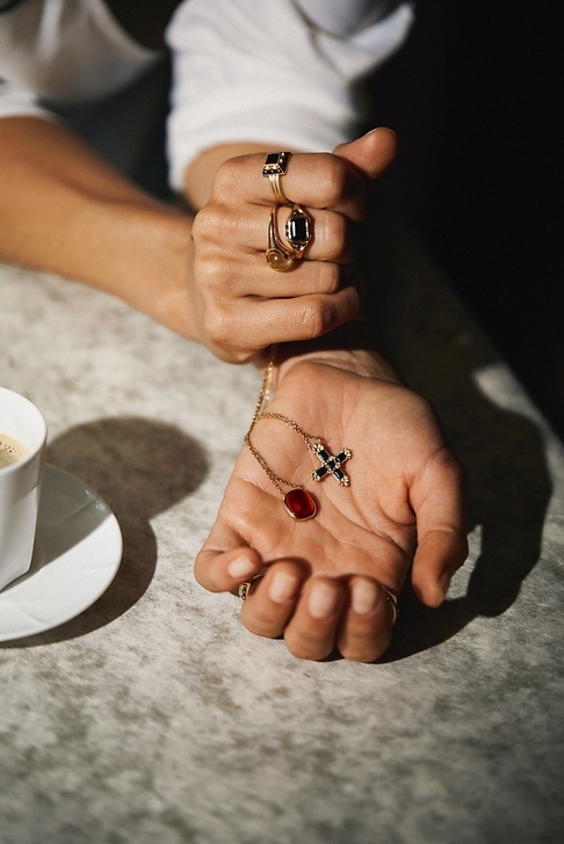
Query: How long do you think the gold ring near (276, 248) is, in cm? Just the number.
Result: 2.5
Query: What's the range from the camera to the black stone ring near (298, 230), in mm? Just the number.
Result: 450
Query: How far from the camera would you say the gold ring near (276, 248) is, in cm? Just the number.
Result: 45.4
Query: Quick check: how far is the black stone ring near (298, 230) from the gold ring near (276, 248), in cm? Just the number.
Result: 1.2
